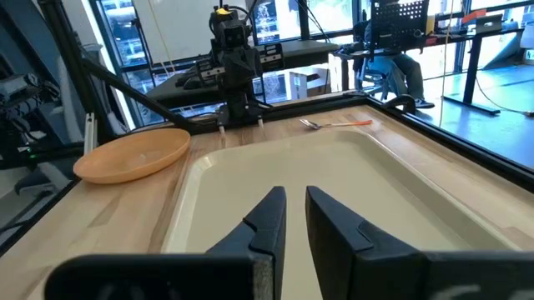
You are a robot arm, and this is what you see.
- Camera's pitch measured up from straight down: 65 deg
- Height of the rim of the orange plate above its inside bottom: 1.3 in
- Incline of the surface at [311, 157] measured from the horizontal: 1 deg
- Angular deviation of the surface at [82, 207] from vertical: 90 deg
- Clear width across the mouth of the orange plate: 8.5 in
